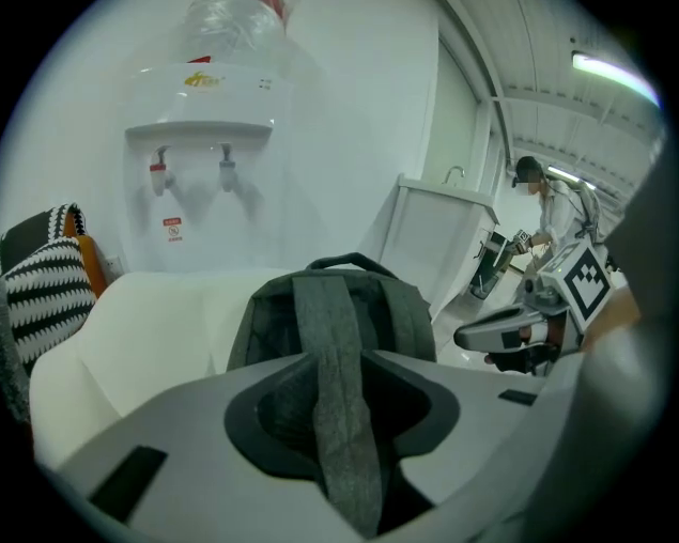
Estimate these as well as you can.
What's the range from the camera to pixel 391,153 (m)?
It's roughly 0.699 m from the lens.
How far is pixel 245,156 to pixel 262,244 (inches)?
6.6 in
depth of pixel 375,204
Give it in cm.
Approximately 80.2 cm.
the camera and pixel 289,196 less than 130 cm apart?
yep
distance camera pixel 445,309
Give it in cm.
I'd estimate 110.5 cm.
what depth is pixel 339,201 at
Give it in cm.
The depth is 67.9 cm.
